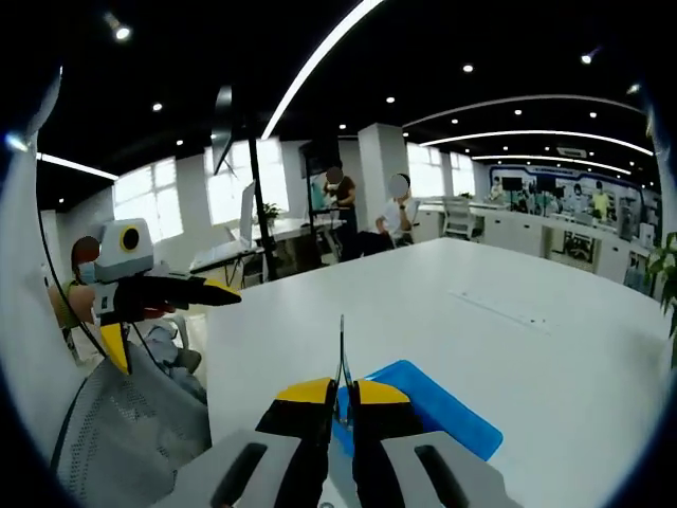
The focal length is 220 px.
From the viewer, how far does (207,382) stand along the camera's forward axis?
0.297 meters

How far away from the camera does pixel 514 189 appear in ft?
11.936

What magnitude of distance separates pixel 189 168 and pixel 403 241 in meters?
3.937

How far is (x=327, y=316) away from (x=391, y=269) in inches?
13.45

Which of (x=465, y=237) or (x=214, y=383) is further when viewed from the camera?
(x=465, y=237)

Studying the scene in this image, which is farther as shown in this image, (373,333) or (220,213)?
(220,213)

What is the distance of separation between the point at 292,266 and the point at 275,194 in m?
1.890

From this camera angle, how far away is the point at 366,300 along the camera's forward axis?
0.548 m

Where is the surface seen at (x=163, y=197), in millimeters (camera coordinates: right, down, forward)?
(-3312, -1382, 3012)

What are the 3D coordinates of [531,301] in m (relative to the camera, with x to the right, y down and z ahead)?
(0.481, 0.075, 0.409)

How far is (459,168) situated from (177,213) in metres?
6.997

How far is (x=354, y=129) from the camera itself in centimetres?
405.5

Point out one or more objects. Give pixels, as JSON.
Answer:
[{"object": "tweezers", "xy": [343, 357]}]

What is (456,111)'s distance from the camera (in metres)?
2.833

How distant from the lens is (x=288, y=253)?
2949 mm

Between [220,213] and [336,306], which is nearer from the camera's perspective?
[336,306]

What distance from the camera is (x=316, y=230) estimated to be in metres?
2.240

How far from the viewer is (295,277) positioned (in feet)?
2.499
